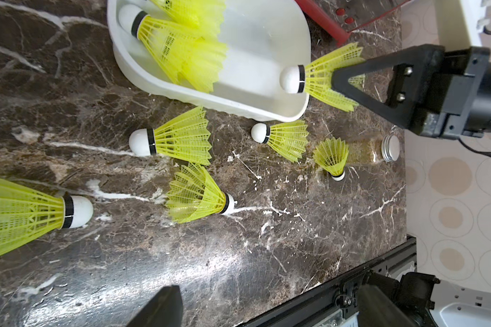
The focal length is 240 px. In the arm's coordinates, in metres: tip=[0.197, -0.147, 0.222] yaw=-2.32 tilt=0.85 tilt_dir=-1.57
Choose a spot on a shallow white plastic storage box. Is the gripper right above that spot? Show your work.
Shallow white plastic storage box: at (265, 24)
Where the gripper would land: (140, 222)
Error right in the image ≈ 0.164 m
Error up in the image ≈ 0.267 m
Image right, in the arm's axes = (cos(yaw), sin(yaw)) = (cos(-2.32), sin(-2.32)) = (-0.681, -0.732)
Image up, in the arm's axes = (-sin(yaw), cos(yaw)) = (0.732, -0.681)
Move = error right * image right + error up * image up = 0.164 * (-0.681, -0.732) + 0.267 * (0.732, -0.681) = (0.084, -0.302) m
Goal = tip + move = (0.197, -0.147) + (0.084, -0.302) = (0.281, -0.449) m
Length of the move = sqrt(0.084^2 + (-0.302)^2) = 0.313 m
Lined up (within 0.02 m)? 0.313 >= 0.02, so no
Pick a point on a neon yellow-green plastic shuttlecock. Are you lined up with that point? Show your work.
Neon yellow-green plastic shuttlecock: at (332, 149)
Where the gripper would land: (140, 222)
Error right in the image ≈ 0.311 m
Error up in the image ≈ 0.094 m
Image right, in the arm's axes = (cos(yaw), sin(yaw)) = (cos(-2.32), sin(-2.32)) = (-0.681, -0.732)
Image up, in the arm's axes = (-sin(yaw), cos(yaw)) = (0.732, -0.681)
Move = error right * image right + error up * image up = 0.311 * (-0.681, -0.732) + 0.094 * (0.732, -0.681) = (-0.143, -0.292) m
Goal = tip + move = (0.197, -0.147) + (-0.143, -0.292) = (0.054, -0.439) m
Length of the move = sqrt((-0.143)^2 + (-0.292)^2) = 0.325 m
Lined up (within 0.02 m)? 0.325 >= 0.02, so no
